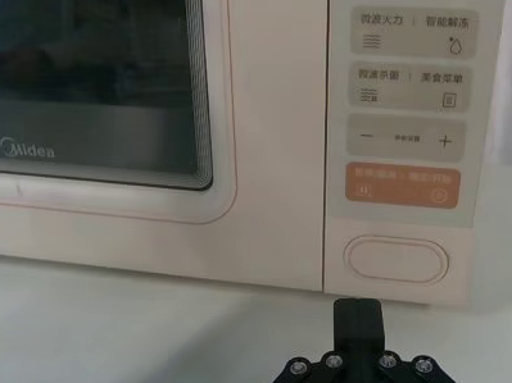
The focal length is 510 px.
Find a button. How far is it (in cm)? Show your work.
Location: (397, 258)
Edge pixels: (344, 256), (446, 262)
Size in pixels = √((446 − 344)² + (262 − 256)²) = 102 px
Actual size ≈ 5.7 cm
Depth = focal length × actual size / size in pixels = 510 × 5.7 / 102 = 28.5 cm
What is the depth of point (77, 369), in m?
0.256
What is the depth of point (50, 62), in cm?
27.5
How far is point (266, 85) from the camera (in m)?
0.256
